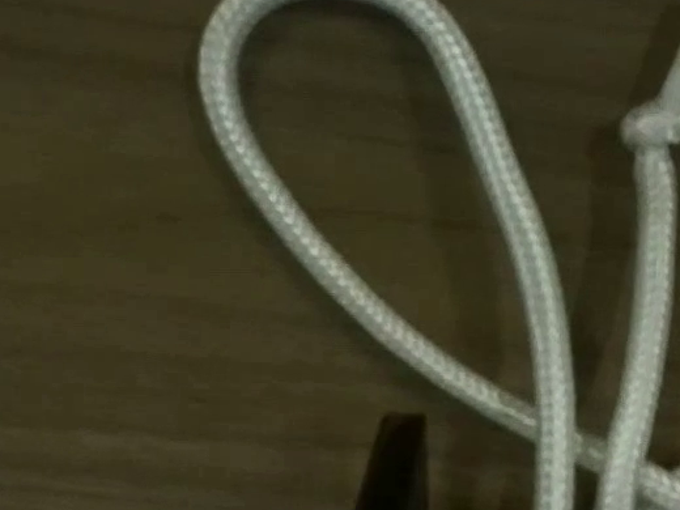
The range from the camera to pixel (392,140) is 0.17 metres.
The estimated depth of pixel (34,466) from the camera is 0.19 metres.
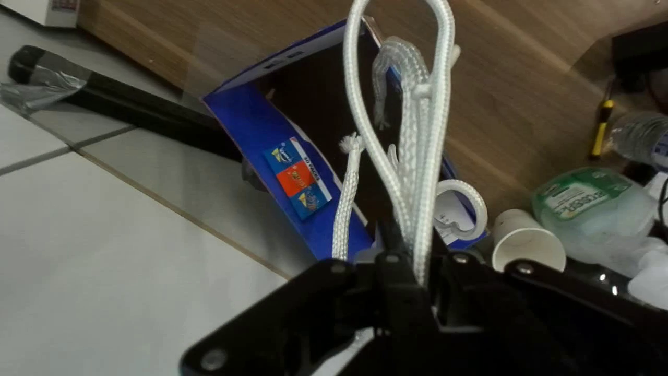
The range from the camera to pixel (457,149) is 0.58 metres.
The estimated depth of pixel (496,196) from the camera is 0.60 metres.
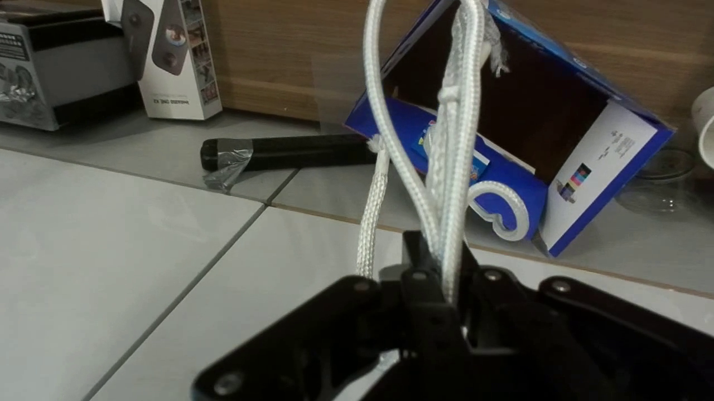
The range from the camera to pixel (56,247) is 0.41 metres.
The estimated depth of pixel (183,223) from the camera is 0.46 metres.
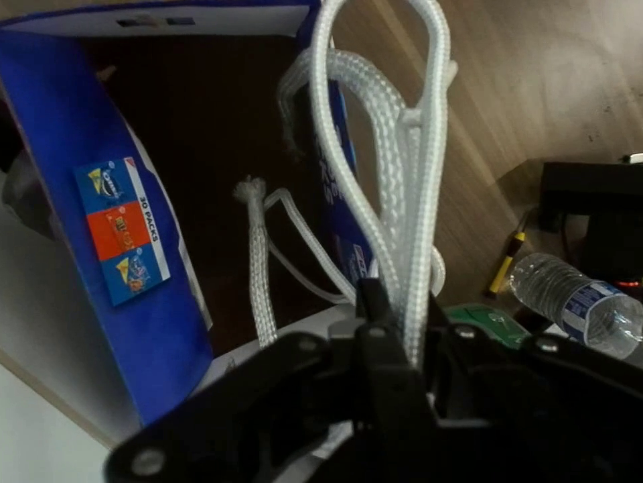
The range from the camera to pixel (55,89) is 0.26 metres.
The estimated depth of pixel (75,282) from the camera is 0.38 metres.
